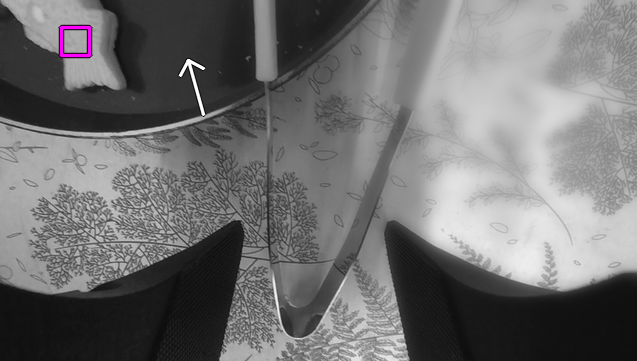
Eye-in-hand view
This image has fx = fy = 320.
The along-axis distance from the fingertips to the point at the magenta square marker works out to five centimetres.
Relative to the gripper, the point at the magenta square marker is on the left.
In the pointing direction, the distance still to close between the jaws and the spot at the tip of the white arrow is five centimetres.
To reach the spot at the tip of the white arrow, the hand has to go left.
